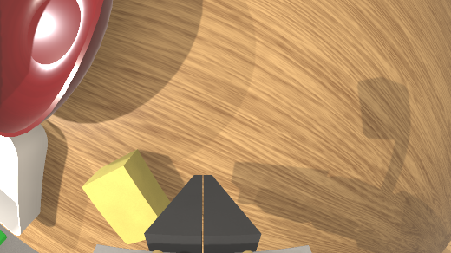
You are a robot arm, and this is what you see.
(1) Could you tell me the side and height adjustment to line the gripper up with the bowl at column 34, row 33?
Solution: left by 150 millimetres and up by 121 millimetres
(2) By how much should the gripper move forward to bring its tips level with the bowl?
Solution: 43 millimetres
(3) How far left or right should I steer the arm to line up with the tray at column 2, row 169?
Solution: left by 247 millimetres
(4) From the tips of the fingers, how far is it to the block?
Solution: 55 millimetres
